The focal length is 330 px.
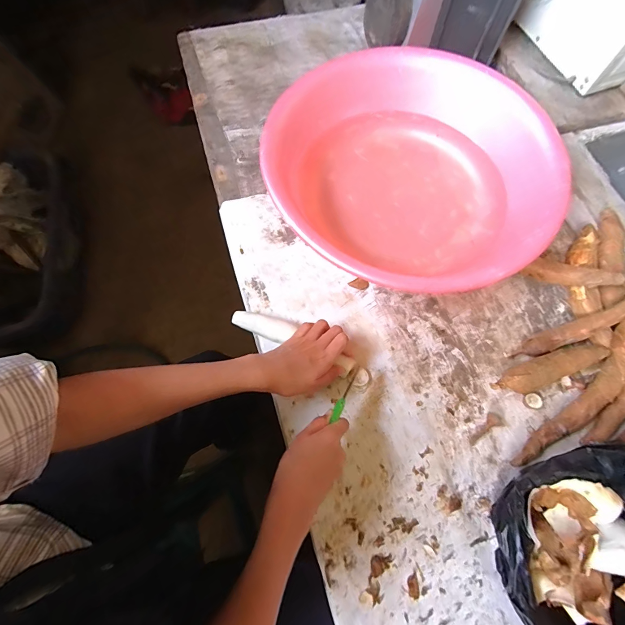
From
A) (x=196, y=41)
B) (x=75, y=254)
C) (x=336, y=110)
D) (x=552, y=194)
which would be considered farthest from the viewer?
(x=75, y=254)

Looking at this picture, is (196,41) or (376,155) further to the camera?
(196,41)

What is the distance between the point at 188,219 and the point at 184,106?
0.590 meters

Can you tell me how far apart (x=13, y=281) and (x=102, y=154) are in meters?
0.512

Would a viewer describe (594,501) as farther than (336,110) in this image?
No

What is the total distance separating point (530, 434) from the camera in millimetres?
444

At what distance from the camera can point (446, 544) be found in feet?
1.308

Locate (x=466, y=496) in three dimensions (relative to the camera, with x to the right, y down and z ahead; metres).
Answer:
(0.193, 0.231, 0.420)

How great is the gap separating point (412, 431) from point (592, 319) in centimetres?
29.4

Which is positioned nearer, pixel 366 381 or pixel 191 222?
pixel 366 381

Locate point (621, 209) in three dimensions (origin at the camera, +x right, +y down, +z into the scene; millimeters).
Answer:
(519, -174, 562)

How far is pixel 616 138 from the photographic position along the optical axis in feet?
2.074

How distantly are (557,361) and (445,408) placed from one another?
6.37 inches

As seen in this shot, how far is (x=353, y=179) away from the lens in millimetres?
566

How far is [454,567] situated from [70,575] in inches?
16.41

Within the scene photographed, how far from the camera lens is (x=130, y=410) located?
1.049 ft

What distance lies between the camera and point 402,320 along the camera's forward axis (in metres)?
0.502

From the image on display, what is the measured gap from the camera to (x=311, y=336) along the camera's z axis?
439 millimetres

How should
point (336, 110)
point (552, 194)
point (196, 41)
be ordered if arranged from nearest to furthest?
point (552, 194), point (336, 110), point (196, 41)

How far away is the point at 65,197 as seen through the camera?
3.540 ft

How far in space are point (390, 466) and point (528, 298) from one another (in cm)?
33.2

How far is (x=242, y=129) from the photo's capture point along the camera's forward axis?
619mm

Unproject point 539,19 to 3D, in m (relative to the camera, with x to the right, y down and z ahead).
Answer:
(0.431, -0.556, 0.636)
